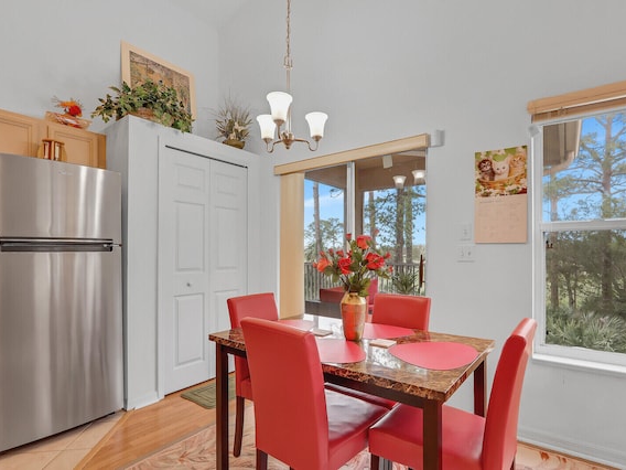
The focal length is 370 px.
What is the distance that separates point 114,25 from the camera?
3309mm

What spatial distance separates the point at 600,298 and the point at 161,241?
3.04m

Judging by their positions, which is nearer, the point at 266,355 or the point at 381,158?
the point at 266,355

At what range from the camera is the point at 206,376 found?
10.9 feet

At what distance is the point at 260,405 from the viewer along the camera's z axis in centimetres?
146

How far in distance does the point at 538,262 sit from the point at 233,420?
7.49 feet

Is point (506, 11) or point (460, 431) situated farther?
point (506, 11)

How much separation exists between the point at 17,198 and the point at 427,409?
2445 millimetres

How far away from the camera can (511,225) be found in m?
2.36

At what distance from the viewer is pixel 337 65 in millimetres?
3246

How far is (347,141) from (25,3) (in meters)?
2.68

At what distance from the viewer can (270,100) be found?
1934 mm

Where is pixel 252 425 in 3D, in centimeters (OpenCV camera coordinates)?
(-41, 129, 250)

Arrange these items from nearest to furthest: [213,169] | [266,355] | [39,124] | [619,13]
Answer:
[266,355] → [619,13] → [39,124] → [213,169]

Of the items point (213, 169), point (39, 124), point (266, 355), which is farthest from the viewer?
point (213, 169)

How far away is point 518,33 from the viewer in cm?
236

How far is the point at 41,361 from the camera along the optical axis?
2233 millimetres

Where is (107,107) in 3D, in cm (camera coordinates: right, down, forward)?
(-159, -98, 285)

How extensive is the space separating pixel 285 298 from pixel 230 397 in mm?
1024

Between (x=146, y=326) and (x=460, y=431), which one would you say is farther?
(x=146, y=326)

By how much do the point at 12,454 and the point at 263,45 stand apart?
384 centimetres

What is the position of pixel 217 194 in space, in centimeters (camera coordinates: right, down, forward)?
(-88, -37, 341)

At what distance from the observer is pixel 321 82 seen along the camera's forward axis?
11.0ft
